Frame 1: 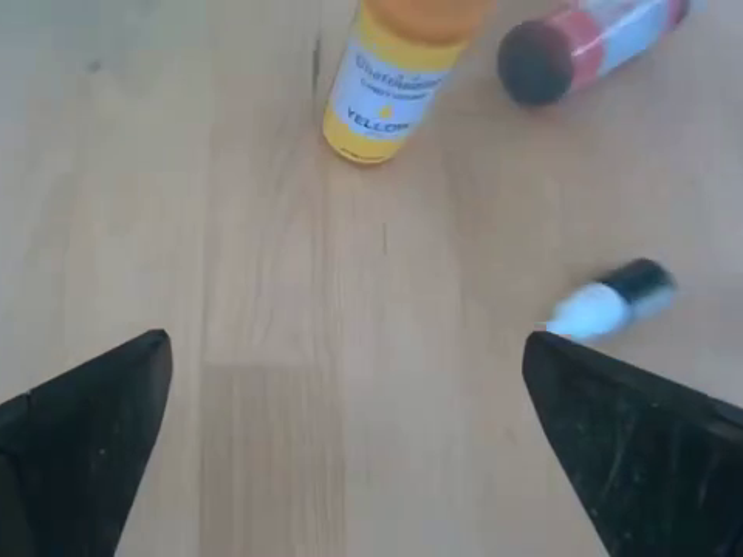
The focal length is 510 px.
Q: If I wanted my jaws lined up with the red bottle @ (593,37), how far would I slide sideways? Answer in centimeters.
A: Right by 10.3 centimetres
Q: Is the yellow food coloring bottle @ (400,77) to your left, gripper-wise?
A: No
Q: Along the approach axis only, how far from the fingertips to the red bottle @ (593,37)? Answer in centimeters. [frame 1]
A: 11.7 centimetres
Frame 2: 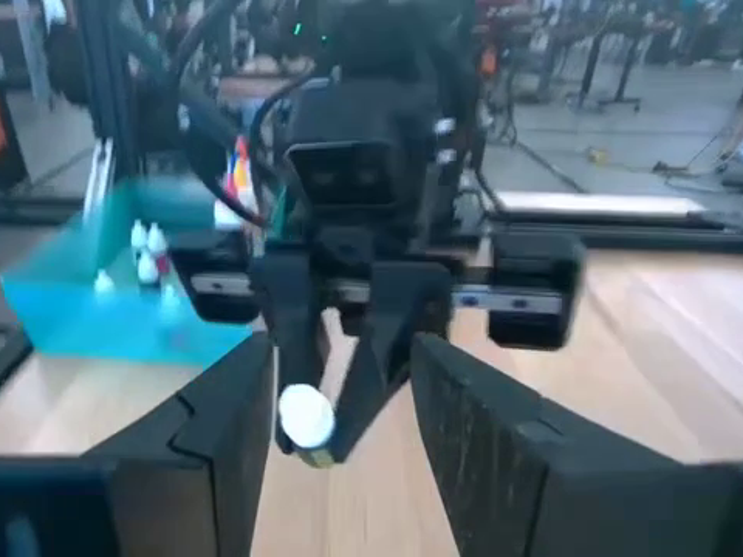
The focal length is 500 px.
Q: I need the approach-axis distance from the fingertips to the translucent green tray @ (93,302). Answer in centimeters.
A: 23.1 centimetres
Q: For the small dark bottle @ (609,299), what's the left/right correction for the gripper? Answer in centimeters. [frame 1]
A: Right by 10.1 centimetres
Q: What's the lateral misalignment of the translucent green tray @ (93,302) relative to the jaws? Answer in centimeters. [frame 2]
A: Left by 15.7 centimetres
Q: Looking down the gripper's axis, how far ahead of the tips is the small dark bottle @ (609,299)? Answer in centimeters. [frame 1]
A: 7.0 centimetres
